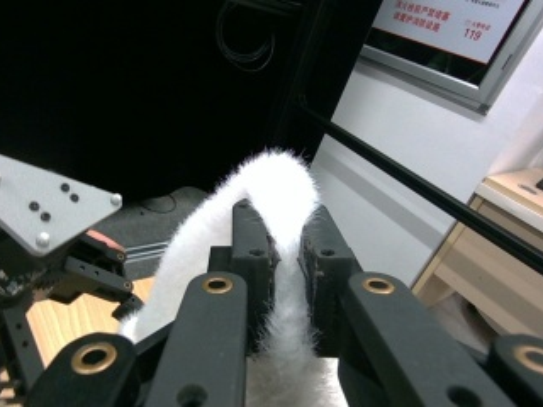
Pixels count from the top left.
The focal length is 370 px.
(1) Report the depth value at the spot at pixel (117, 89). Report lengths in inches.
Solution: 50.1 in
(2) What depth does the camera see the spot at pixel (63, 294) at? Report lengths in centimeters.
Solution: 23.3 cm
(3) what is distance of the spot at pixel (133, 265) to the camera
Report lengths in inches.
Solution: 56.6 in
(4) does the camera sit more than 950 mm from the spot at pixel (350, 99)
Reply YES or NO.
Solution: YES
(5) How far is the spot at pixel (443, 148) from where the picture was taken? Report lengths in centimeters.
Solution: 132.5 cm
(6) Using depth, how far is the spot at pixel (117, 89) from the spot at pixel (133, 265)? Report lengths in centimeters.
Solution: 67.6 cm
